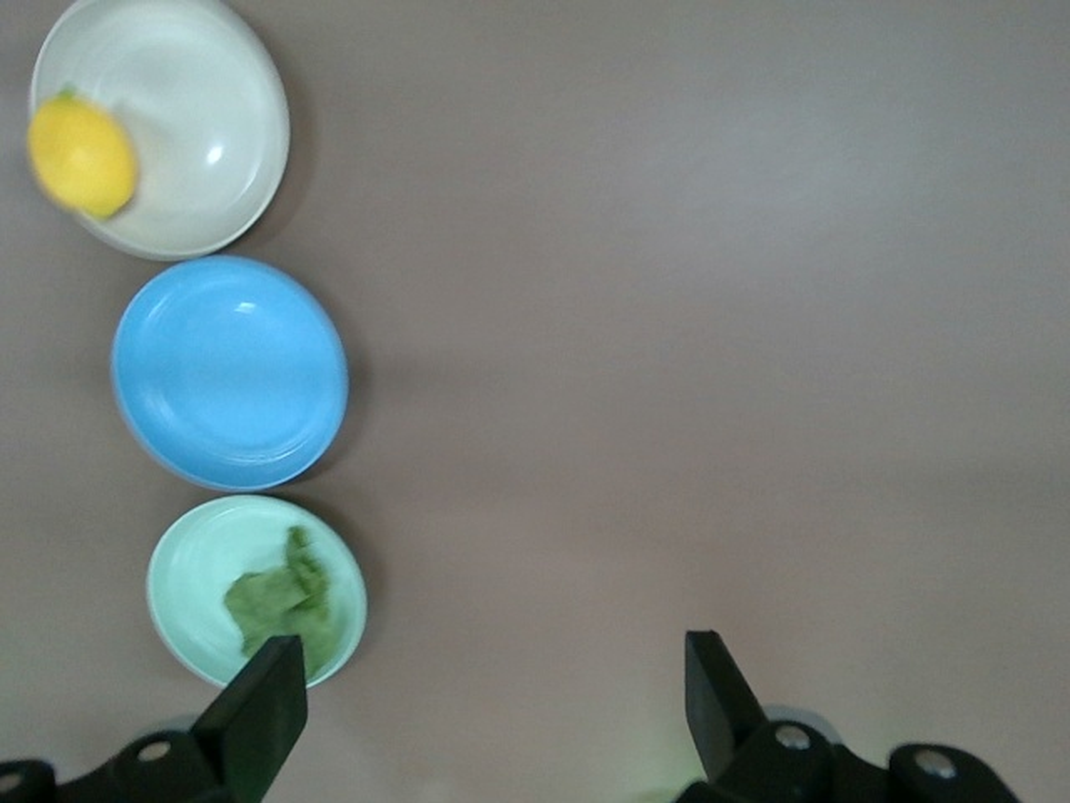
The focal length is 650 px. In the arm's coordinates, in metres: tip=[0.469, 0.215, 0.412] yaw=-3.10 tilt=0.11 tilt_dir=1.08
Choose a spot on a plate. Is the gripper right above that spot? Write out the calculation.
Plate: at (228, 358)
Where the gripper would land: (548, 377)
Error right in the image: about -0.261 m
Error up in the image: about 0.021 m
Image right, in the arm's axes = (cos(yaw), sin(yaw)) = (cos(-3.10), sin(-3.10)) = (-0.999, -0.042)
Image up, in the arm's axes = (-sin(yaw), cos(yaw)) = (0.042, -0.999)
Move = error right * image right + error up * image up = -0.261 * (-0.999, -0.042) + 0.021 * (0.042, -0.999) = (0.262, -0.010) m
New position = tip + move = (0.469, 0.215) + (0.262, -0.010) = (0.731, 0.205) m
Length of the move = sqrt(0.262^2 + (-0.010)^2) = 0.262 m
Lined up (within 0.02 m)? 0.262 >= 0.02, so no
